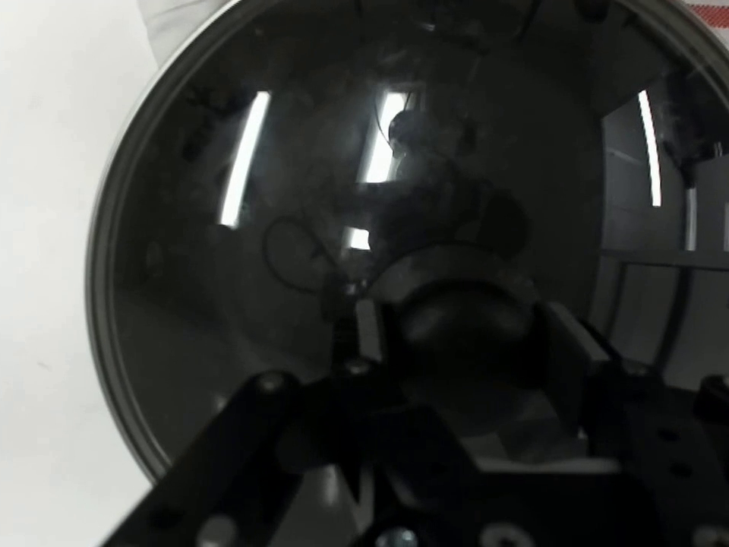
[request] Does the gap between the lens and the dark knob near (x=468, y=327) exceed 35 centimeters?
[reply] no
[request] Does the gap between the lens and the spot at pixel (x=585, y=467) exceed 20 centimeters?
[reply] no
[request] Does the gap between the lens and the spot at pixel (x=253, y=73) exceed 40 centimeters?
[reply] no
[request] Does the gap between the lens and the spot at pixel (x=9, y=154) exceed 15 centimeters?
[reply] yes
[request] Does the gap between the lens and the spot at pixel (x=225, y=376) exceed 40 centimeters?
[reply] no
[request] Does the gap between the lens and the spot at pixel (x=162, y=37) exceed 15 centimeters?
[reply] yes
